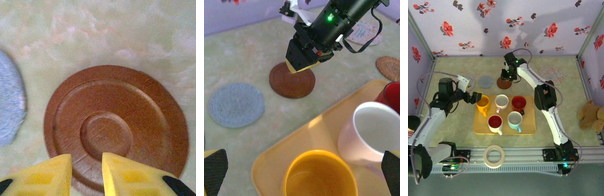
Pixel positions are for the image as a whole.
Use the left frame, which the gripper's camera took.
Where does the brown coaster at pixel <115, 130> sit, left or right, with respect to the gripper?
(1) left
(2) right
(2)
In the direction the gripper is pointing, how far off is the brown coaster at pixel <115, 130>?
29 millimeters
